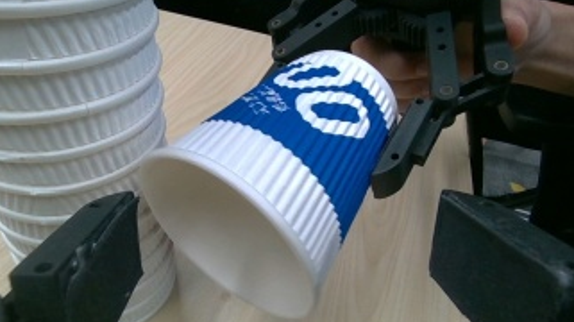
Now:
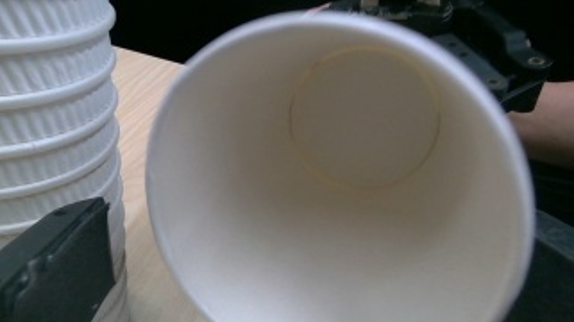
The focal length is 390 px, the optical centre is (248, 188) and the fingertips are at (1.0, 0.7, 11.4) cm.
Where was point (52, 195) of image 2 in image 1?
[106, 156]
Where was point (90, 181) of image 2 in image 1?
[139, 141]
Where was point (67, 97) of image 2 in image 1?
[115, 57]
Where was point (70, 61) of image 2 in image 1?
[118, 20]
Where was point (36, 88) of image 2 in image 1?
[87, 49]
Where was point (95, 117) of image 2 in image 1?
[142, 77]
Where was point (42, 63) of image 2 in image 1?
[91, 23]
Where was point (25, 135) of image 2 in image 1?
[79, 97]
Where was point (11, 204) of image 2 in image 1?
[69, 165]
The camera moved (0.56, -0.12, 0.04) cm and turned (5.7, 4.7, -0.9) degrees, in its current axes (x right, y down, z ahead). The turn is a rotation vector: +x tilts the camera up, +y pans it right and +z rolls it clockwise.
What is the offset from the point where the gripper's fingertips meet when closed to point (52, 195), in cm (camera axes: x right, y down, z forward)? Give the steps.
In image 1: (106, 156)
Lens distortion: small
Corrected for the turn = (106, 156) rotated by (-5.7, -4.7, 0.9) degrees = (69, 192)
Disparity in x = 69 - 52 = 17 px
Pixels from centre = 69 - 248 = -179 px
Depth = (focal length * move right - pixels from centre * move ahead) / disparity = (390 * 0.56 - (-179) * 0.04) / 17 = (218.4 - (-7.16)) / 17 = 225.56 / 17 = 13.3 cm
Right of the camera = (x - centre x) * depth / focal length = (52 - 248) * 13.3 / 390 = -6.7 cm
Down from the camera = (y - centre y) * depth / focal length = (195 - 188) * 13.3 / 390 = 0.2 cm
Offset = (right, down, depth) - fingertips = (-6.7, 0.2, 13.3) - (1.0, 0.7, 11.4) = (-7.7, -0.5, 1.9) cm
Between the fingers? no
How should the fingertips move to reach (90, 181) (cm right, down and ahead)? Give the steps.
In image 1: (139, 141)
Lens distortion: small
Corrected for the turn = (139, 141) rotated by (-5.7, -4.7, 0.9) degrees = (105, 177)
Disparity in x = 105 - 90 = 15 px
Pixels from centre = 105 - 248 = -143 px
Depth = (focal length * move right - pixels from centre * move ahead) / disparity = (390 * 0.56 - (-143) * 0.04) / 15 = (218.4 - (-5.72)) / 15 = 224.12 / 15 = 14.9 cm
Right of the camera = (x - centre x) * depth / focal length = (90 - 248) * 14.9 / 390 = -6.0 cm
Down from the camera = (y - centre y) * depth / focal length = (181 - 188) * 14.9 / 390 = -0.3 cm
Offset = (right, down, depth) - fingertips = (-6.0, -0.3, 14.9) - (1.0, 0.7, 11.4) = (-7.0, -1.0, 3.5) cm
Between the fingers? no
